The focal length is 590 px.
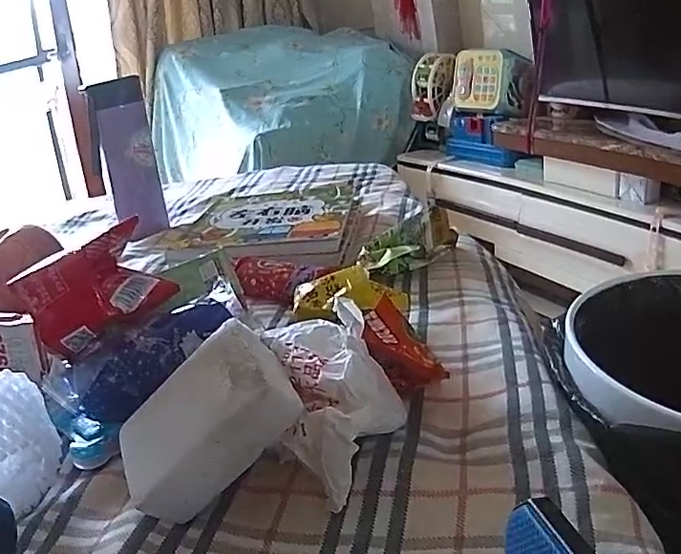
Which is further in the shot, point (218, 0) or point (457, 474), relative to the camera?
point (218, 0)

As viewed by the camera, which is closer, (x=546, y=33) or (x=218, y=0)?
(x=546, y=33)

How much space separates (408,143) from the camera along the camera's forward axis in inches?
79.71

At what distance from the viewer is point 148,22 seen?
7.754ft

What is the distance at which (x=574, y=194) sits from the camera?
53.79 inches

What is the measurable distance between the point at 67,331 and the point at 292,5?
2.83 meters

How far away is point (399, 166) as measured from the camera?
1964 mm

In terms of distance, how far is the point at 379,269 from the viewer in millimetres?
451

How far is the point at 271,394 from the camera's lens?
221 millimetres

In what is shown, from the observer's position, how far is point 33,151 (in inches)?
139.14

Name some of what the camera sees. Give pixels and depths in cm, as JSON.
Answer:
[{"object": "crumpled white plastic bag", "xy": [341, 391], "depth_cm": 23.4}, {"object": "grey-white foam block", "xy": [207, 429], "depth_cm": 22.1}]

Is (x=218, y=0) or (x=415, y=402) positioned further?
(x=218, y=0)

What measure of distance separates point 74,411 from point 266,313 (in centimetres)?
17.6

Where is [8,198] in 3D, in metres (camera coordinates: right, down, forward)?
(-2.202, -0.574, 3.483)

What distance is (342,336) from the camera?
0.26m

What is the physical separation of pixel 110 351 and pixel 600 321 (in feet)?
0.97

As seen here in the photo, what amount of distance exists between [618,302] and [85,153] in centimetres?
266.4

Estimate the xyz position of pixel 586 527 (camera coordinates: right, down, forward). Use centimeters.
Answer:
(10.3, 9.7, 20.8)
